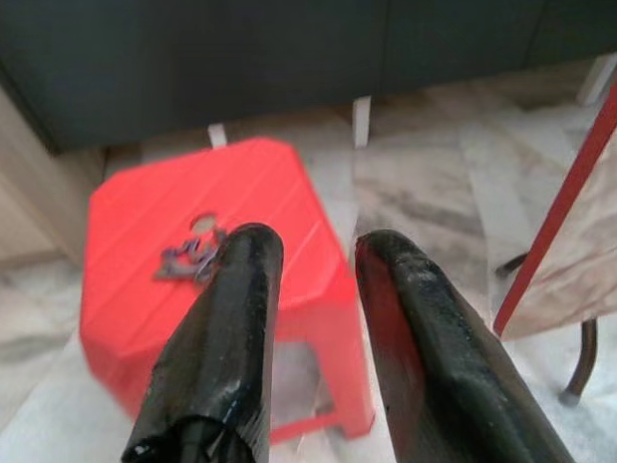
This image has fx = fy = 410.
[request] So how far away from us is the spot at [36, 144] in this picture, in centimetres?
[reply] The spot at [36, 144] sits 86.0 cm from the camera.
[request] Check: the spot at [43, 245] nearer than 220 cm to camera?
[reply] Yep
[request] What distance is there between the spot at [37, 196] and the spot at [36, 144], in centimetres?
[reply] A straight line from the spot at [37, 196] to the spot at [36, 144] would be 12.2 cm long.
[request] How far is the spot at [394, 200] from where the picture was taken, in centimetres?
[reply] From the viewpoint of this photo, the spot at [394, 200] is 105.6 cm away.
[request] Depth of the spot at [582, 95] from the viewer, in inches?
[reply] The camera is separated from the spot at [582, 95] by 49.8 in.
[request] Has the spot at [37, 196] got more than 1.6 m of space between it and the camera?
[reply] Nope
